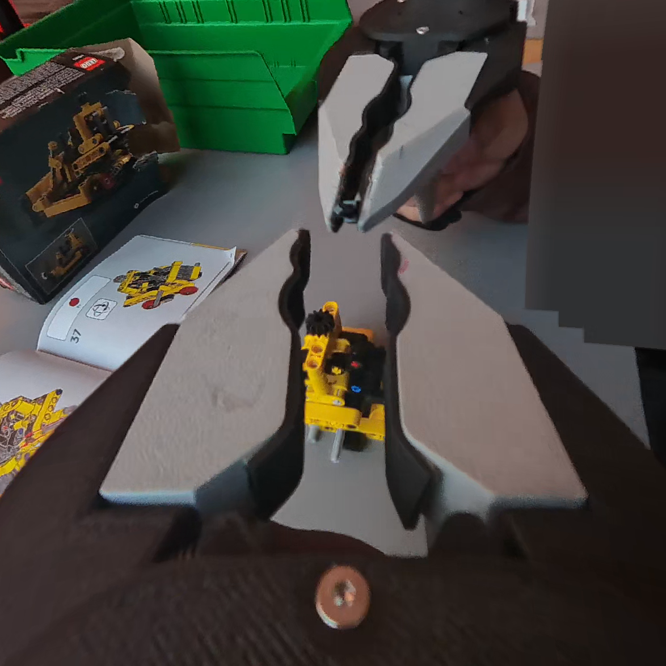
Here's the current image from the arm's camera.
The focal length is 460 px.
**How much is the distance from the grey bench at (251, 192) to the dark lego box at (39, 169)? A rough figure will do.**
0.16 meters

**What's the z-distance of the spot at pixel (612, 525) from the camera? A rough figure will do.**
0.06 meters

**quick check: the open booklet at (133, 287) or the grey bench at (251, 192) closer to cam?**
the open booklet

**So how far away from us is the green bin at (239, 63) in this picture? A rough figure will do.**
0.34 meters

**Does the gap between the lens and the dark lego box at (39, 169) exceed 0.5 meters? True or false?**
false

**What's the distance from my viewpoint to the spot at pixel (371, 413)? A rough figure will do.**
0.24 meters

